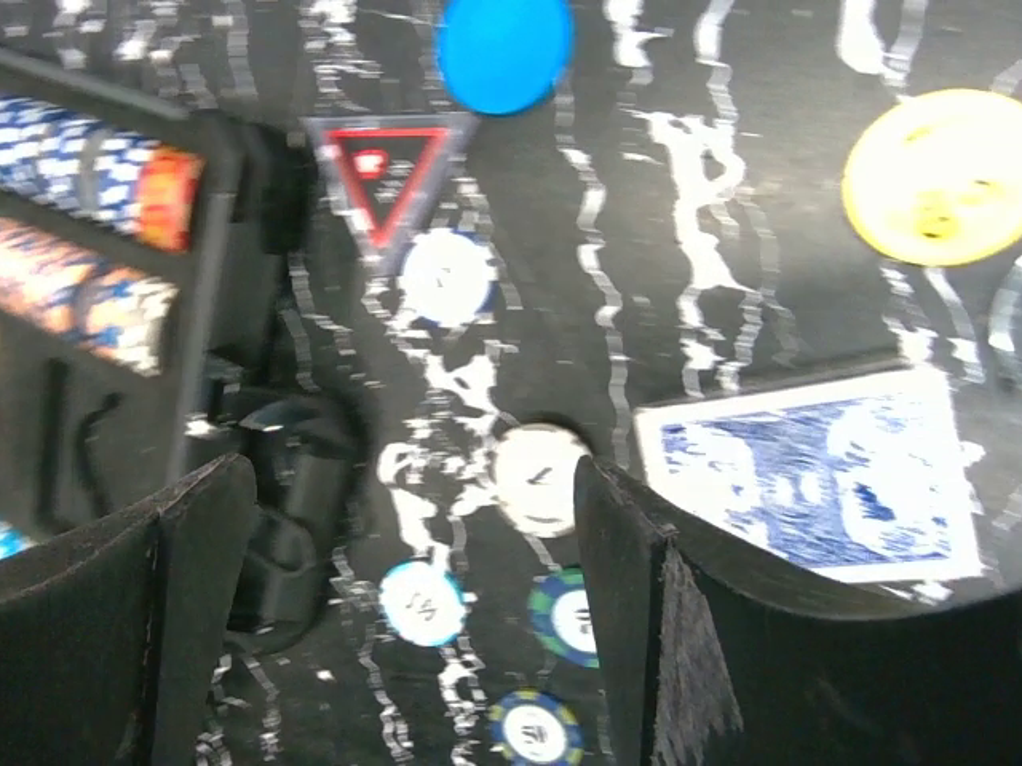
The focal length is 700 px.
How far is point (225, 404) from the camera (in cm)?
28.2
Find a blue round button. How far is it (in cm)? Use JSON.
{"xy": [507, 39], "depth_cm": 25.0}
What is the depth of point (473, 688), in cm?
31.1
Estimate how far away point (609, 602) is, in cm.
11.7
